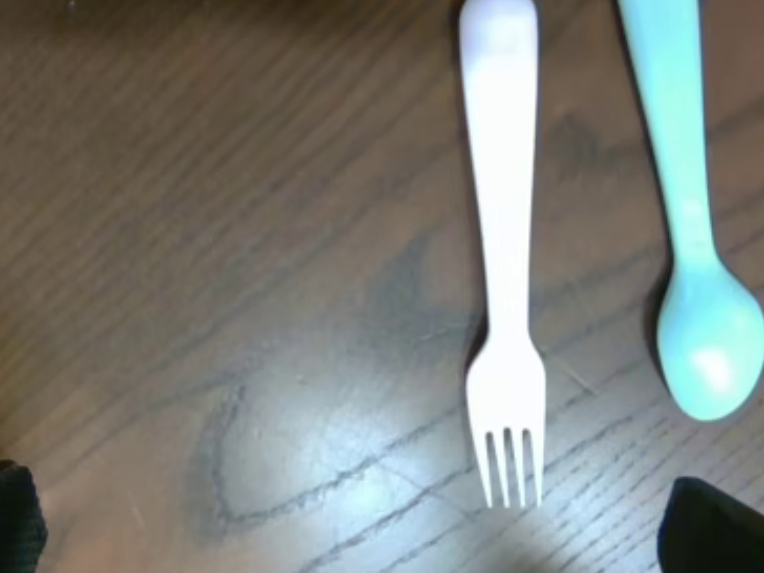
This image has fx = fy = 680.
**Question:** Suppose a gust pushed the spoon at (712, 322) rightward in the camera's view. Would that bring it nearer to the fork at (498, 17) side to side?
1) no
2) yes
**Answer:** 1

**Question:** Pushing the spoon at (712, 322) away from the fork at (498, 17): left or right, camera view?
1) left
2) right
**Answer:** 2

